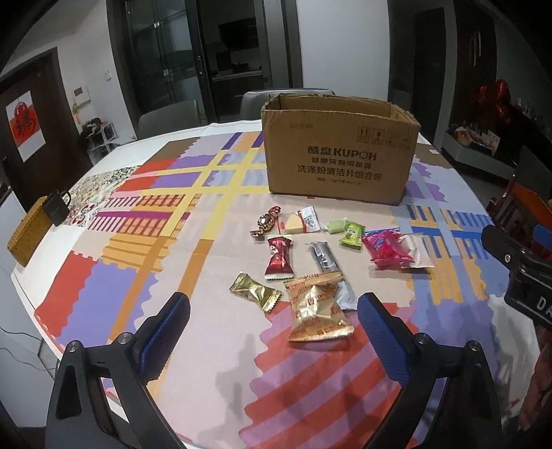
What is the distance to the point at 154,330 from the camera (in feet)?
0.24

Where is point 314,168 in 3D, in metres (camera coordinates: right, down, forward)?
(0.063, -0.101, 0.311)

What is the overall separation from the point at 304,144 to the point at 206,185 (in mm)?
230

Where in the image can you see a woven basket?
(29, 233)

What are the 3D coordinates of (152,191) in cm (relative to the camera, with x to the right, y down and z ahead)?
(-28.4, -10.2, 43.5)

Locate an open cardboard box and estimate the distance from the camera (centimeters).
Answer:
(340, 152), 27.9 centimeters

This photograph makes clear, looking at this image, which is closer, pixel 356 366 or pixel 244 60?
pixel 356 366

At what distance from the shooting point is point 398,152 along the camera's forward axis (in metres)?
0.25

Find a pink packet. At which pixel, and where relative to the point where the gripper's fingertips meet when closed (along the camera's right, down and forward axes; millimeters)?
(388, 249), offset (139, -18, 98)

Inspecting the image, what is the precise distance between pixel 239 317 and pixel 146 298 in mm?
138

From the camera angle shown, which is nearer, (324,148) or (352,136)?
(352,136)

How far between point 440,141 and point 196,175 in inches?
110.04

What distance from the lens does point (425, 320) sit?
0.19 metres

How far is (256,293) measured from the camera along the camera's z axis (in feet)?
0.77

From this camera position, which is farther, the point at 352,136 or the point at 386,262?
the point at 352,136

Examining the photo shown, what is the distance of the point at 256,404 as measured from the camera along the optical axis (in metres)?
0.16

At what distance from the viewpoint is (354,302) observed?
0.22 m

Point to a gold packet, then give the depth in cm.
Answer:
[317, 309], 18.6 cm

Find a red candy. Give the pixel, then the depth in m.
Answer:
[279,257], 0.254 m

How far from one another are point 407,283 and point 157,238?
0.39 meters

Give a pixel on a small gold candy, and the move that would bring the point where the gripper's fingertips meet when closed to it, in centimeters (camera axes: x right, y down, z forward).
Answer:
(254, 290), offset (-2.2, 2.9, 10.7)

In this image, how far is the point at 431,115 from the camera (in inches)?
75.33

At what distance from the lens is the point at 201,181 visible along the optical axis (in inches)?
17.07
